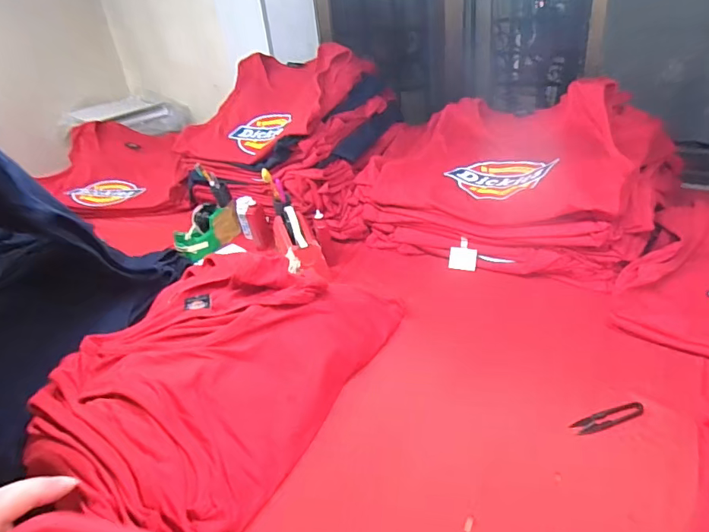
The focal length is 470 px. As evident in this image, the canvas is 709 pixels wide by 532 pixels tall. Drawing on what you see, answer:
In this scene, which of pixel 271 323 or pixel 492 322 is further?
pixel 492 322

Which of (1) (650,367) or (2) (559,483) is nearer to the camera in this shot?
(2) (559,483)

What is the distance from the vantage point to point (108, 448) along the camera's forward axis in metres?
0.568

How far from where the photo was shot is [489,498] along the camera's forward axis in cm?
53.5

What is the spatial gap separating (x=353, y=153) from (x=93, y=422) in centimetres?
73.6

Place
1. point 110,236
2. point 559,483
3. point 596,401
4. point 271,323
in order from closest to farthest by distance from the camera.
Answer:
1. point 559,483
2. point 596,401
3. point 271,323
4. point 110,236

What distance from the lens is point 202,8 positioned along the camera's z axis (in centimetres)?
161.5

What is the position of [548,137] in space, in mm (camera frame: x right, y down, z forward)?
(399, -263, 942)

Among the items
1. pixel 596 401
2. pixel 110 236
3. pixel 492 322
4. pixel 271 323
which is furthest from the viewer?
pixel 110 236

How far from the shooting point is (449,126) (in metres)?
1.102

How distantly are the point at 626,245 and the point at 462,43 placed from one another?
1.060m

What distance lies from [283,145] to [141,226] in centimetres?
54.5

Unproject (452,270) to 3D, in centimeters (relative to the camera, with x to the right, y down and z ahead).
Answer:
(19.8, 0.9, 93.4)

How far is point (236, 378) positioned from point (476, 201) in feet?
1.794

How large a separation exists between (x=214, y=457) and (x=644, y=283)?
697mm

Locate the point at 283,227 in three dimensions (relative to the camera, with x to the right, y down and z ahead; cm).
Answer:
(-15.3, -8.3, 102.4)

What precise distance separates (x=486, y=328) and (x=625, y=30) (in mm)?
1105

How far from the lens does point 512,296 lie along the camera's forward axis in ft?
2.705

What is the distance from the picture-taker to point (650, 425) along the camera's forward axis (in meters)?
0.571

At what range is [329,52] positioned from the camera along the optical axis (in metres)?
1.182

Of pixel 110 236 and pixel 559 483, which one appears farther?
pixel 110 236

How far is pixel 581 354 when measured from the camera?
0.681 meters

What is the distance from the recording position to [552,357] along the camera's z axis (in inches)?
27.11
